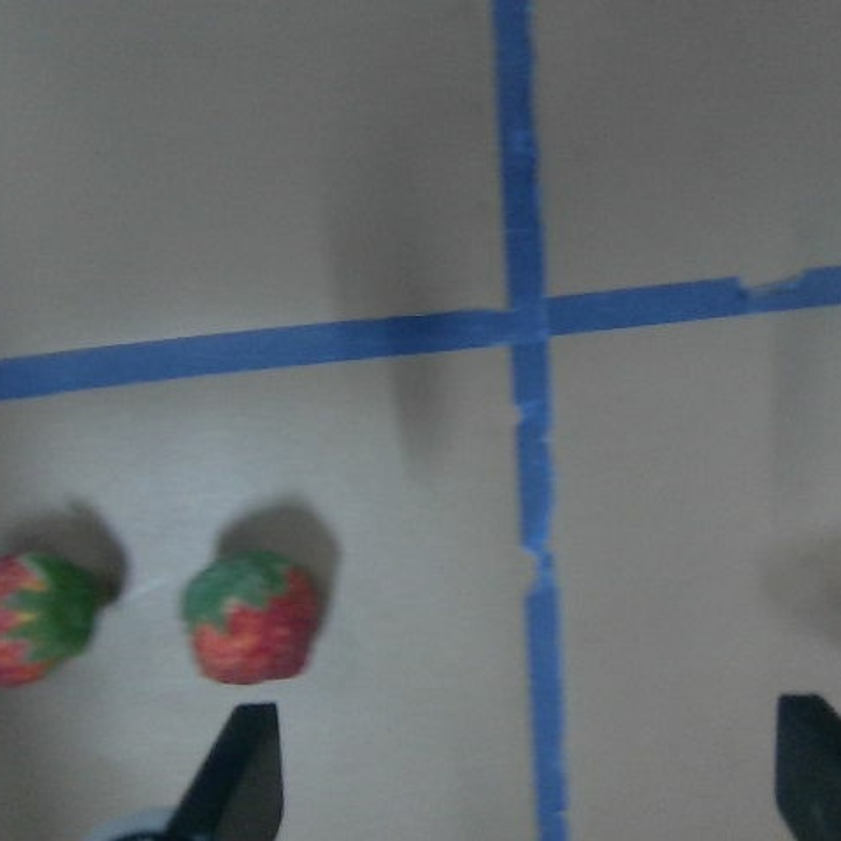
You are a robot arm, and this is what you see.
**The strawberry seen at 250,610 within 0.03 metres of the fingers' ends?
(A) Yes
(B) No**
(B)

